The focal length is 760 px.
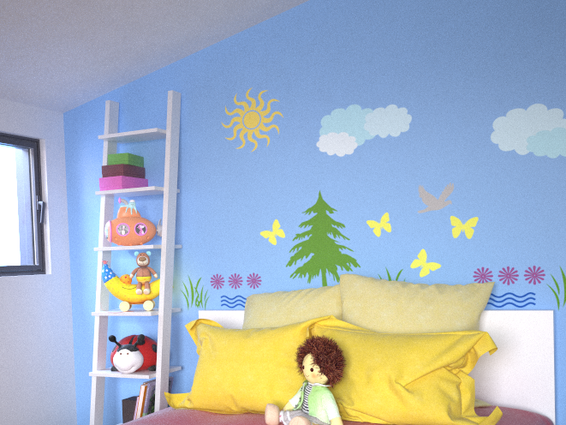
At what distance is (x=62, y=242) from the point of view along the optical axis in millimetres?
3913

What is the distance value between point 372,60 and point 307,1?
1.36ft

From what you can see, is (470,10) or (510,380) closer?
(510,380)

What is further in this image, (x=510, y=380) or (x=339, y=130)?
(x=339, y=130)

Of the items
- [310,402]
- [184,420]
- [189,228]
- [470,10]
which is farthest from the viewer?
[189,228]

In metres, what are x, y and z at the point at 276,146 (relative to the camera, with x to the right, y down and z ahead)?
(-0.03, -0.30, 3.50)

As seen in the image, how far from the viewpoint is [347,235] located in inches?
132

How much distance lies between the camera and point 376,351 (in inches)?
102

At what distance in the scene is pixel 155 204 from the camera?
375 centimetres

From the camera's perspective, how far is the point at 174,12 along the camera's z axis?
3210mm

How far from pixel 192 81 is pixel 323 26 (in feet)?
2.24

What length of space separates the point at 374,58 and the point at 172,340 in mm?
1616

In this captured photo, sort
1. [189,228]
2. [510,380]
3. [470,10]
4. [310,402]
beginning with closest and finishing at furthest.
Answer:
[310,402]
[510,380]
[470,10]
[189,228]

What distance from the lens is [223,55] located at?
11.9 ft

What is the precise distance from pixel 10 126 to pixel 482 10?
2.18 meters

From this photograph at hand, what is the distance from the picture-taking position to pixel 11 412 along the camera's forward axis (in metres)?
3.46

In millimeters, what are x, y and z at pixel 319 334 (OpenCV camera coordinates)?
(134, 445, 2754)

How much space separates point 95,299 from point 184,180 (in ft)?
2.65

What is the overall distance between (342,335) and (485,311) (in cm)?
66

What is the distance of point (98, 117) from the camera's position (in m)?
3.90

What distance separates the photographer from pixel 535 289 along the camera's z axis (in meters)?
3.04

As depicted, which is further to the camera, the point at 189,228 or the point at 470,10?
the point at 189,228

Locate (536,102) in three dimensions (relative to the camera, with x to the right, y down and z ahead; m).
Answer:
(0.98, -0.42, 3.08)
